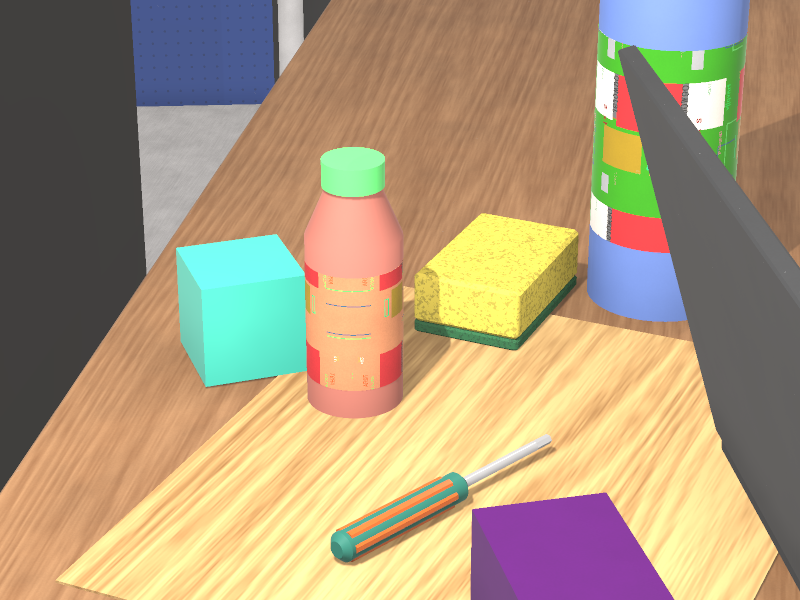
Q: What's the range from the camera to the screwdriver seen at (416, 508)? [centimetres]
A: 86.8 centimeters
Q: Compute the norm of the vector from the bottle seen at (354, 289) to the screwdriver seen at (416, 508). [centimetres]
A: 12.0 centimeters
Q: how far the cube seen at (242, 309) from the sponge seen at (496, 281)
[centimetres]
A: 13.5 centimeters
